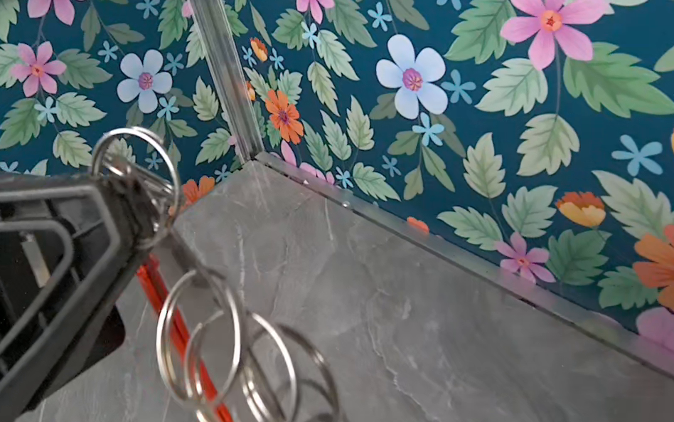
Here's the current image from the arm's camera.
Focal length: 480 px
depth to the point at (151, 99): 69.8 cm
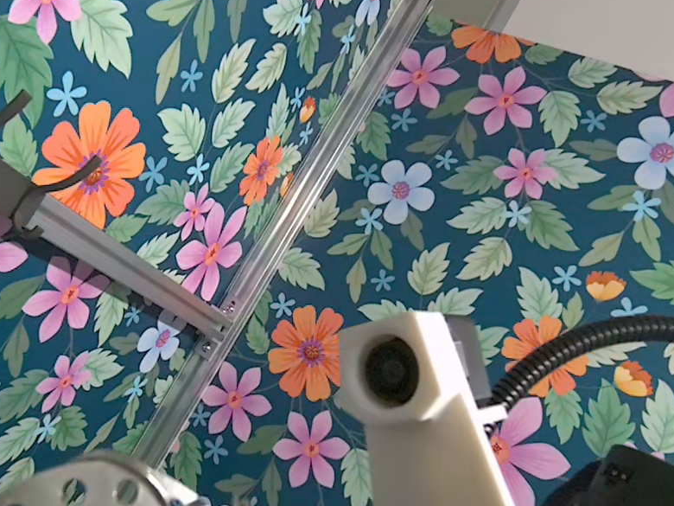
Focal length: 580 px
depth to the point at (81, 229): 45.3 cm
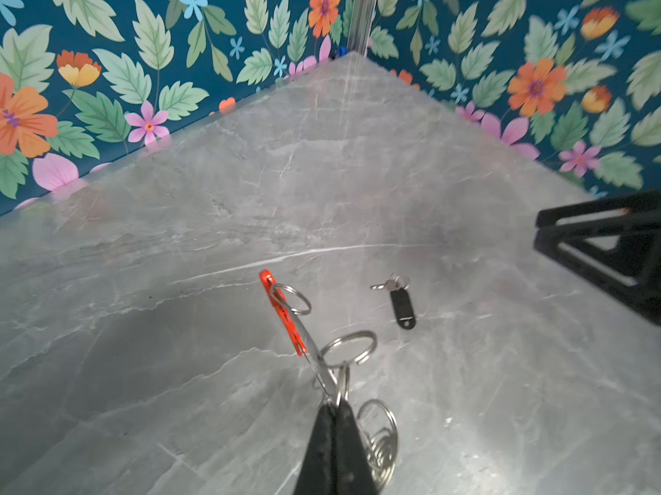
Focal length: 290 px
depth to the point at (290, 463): 24.5 cm
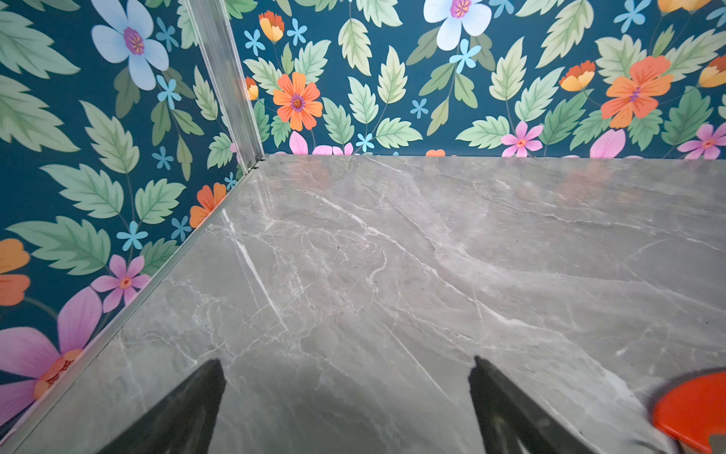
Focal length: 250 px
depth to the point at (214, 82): 41.3 cm
